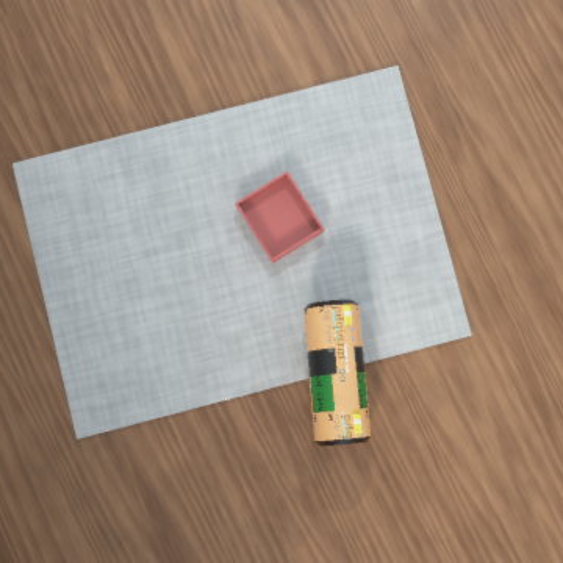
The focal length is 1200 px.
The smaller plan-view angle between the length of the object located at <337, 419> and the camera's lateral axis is 85 degrees.
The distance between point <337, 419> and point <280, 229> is 20.1 centimetres.
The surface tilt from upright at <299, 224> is 90 degrees.
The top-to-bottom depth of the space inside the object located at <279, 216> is 1.2 centimetres.
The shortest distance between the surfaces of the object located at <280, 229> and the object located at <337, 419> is 5.6 centimetres.
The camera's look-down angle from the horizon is 83 degrees.
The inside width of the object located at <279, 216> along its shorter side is 5.5 centimetres.
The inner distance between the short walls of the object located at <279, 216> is 6.3 centimetres.
